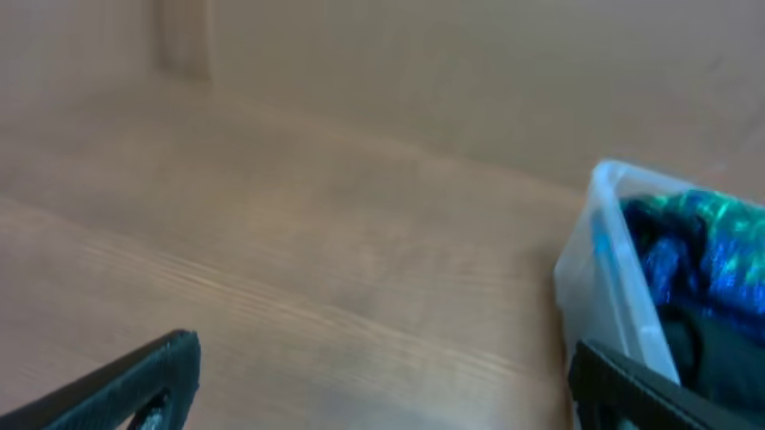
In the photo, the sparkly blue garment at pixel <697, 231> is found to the right of the gripper.
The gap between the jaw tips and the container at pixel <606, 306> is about 27.4 centimetres.
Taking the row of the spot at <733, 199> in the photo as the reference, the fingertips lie below it.
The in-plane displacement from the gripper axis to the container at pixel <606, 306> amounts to 17.5 centimetres to the right and 12.4 centimetres down.
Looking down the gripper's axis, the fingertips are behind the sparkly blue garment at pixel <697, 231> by 19.3 centimetres.
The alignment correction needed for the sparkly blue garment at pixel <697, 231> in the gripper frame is 24.4 centimetres to the right and 7.0 centimetres down.
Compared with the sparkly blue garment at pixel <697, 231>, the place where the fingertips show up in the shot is lower.
